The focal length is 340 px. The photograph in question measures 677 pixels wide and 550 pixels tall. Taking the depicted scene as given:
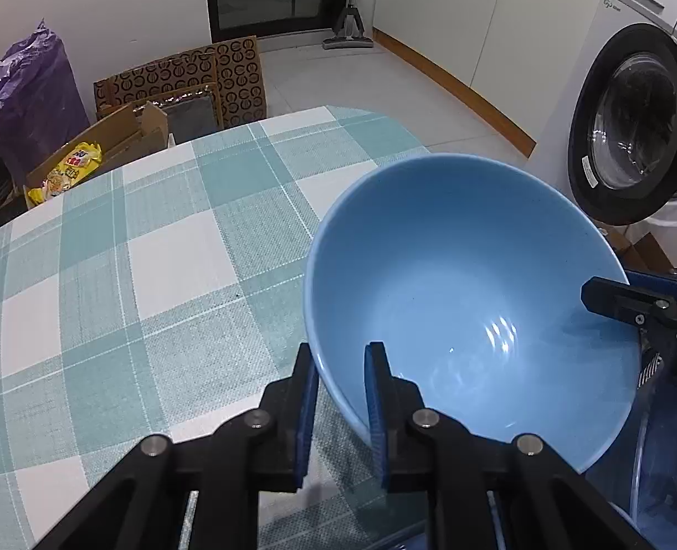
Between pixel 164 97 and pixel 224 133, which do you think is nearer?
pixel 224 133

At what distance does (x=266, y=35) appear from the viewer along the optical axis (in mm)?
1357

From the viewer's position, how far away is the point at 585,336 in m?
0.156

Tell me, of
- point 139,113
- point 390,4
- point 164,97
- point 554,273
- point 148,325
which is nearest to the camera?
point 554,273

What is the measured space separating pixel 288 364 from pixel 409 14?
169.3 centimetres

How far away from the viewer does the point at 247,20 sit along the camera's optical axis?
4.147ft

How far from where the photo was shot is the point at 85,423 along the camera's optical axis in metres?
0.161

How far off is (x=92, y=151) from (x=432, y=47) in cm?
140.2

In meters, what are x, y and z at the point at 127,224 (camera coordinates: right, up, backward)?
(-0.179, 0.042, -0.247)

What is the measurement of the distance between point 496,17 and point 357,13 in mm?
795

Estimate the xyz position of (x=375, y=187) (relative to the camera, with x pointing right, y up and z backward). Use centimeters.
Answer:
(1.9, 4.3, -16.5)

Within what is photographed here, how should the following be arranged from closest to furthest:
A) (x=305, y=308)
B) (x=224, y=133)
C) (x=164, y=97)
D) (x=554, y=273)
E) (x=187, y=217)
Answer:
1. (x=305, y=308)
2. (x=554, y=273)
3. (x=187, y=217)
4. (x=224, y=133)
5. (x=164, y=97)

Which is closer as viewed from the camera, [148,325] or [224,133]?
[148,325]

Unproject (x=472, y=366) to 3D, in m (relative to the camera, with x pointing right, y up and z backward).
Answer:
(0.083, -0.057, -0.194)

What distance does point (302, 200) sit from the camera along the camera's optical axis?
27.0 centimetres

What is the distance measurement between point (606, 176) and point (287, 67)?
1.337m

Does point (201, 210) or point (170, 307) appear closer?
point (170, 307)

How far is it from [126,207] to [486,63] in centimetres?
131.1

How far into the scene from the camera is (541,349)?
0.179 metres

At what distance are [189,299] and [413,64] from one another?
164.7cm

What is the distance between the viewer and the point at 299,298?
0.224 meters

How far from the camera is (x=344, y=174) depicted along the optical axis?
0.290 m

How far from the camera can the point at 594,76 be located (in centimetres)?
57.7
